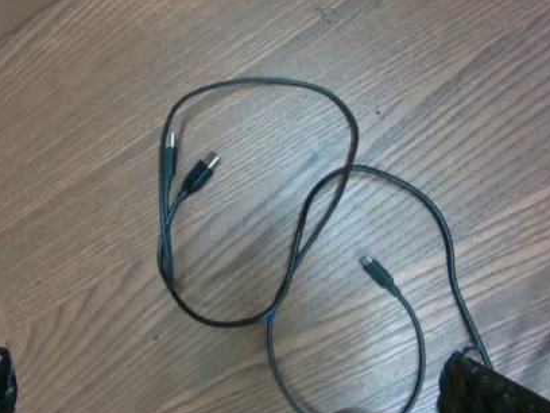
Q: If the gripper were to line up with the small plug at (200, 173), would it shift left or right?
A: Left
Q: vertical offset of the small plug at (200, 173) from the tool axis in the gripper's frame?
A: 58 millimetres down
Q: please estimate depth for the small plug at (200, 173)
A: Roughly 377 millimetres
